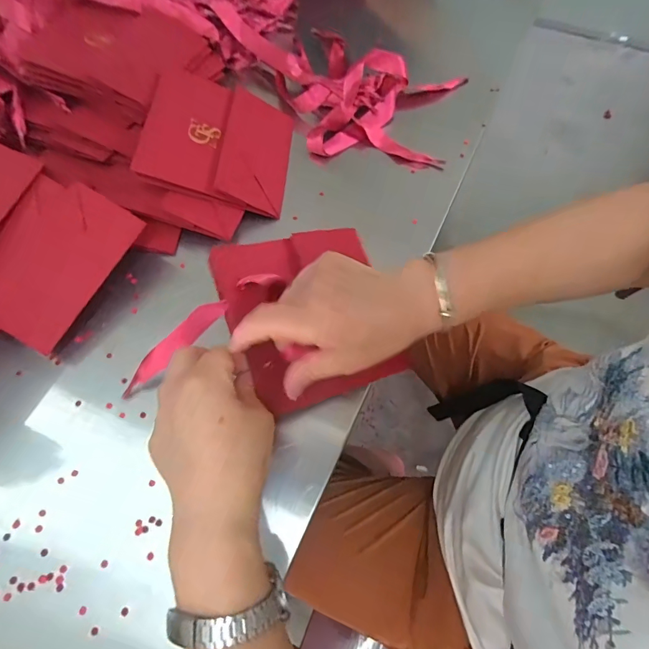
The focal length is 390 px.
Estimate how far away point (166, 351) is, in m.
0.314
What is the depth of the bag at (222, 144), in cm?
39.8
